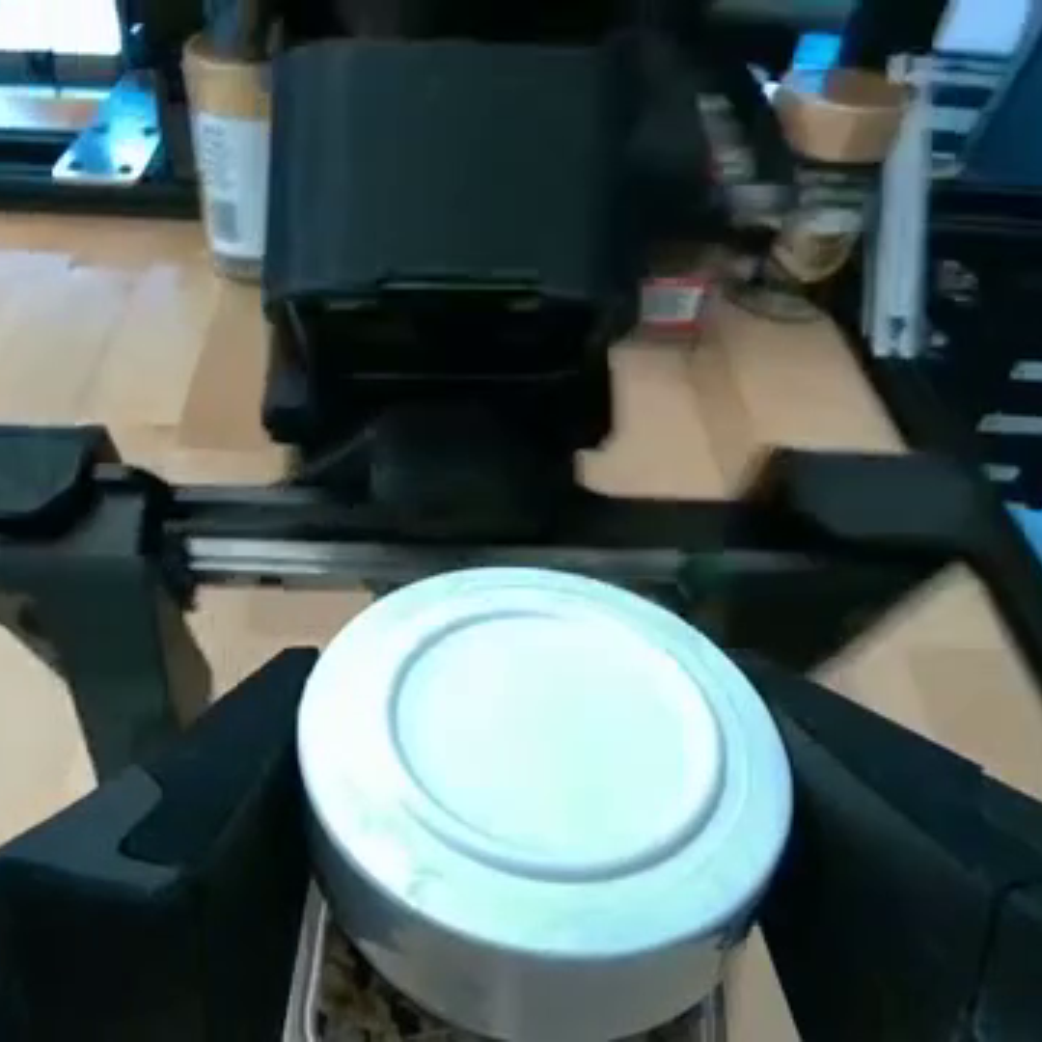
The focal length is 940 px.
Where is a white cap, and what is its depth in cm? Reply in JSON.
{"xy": [545, 754], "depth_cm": 8.2}
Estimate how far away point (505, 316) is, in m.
0.124
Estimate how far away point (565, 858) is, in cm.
7.5
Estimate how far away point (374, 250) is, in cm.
11.4
